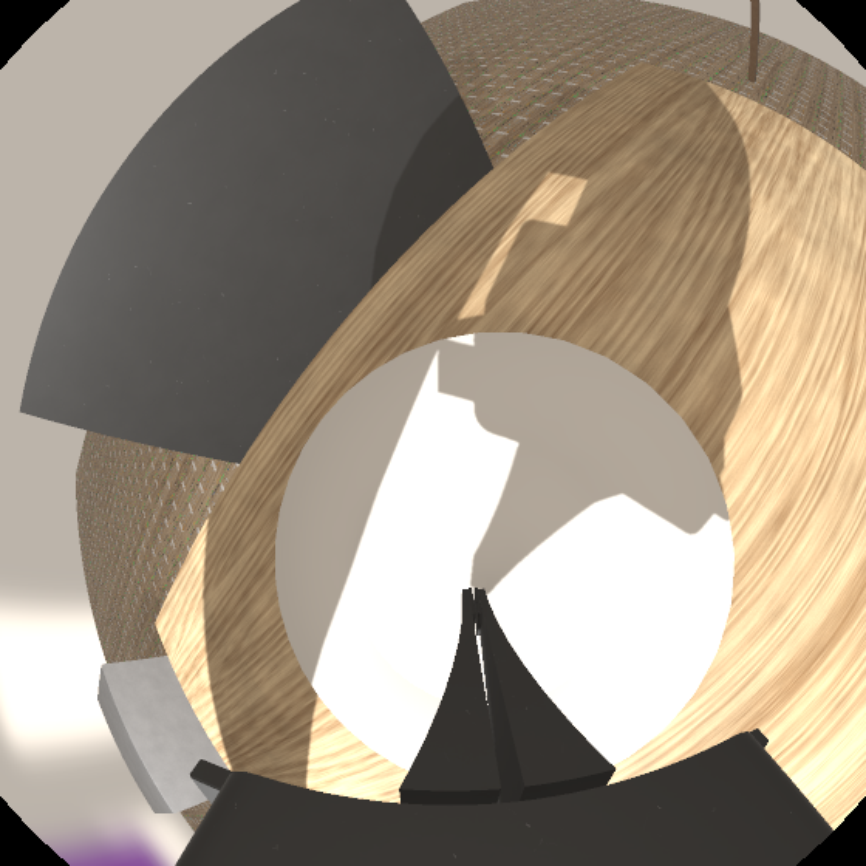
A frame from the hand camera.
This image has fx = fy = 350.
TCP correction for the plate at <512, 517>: right 1.7 cm, up 3.3 cm
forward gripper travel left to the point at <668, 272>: 1.2 cm
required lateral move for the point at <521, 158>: right
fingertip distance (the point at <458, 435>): 7.3 cm
